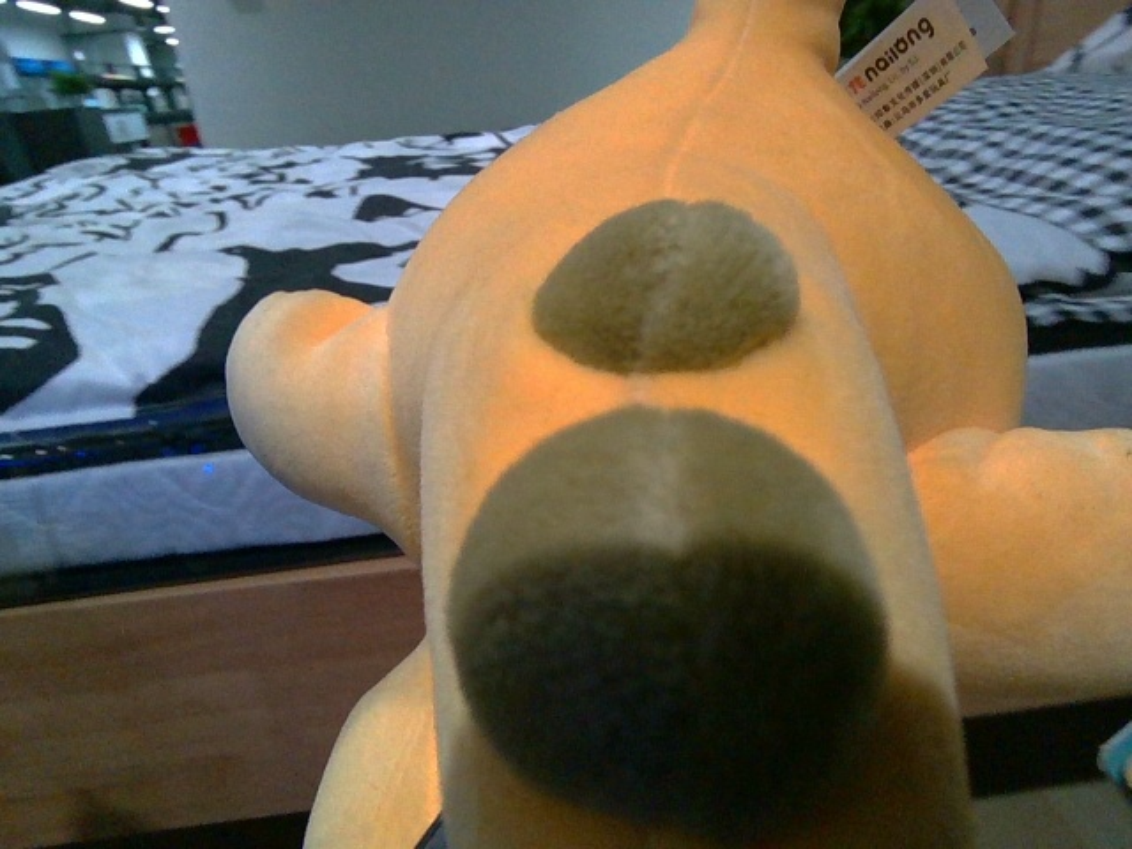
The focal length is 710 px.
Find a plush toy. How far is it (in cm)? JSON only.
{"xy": [662, 402], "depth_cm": 6.7}
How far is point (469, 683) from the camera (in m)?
0.066
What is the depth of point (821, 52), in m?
0.149
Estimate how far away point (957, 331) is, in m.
0.116
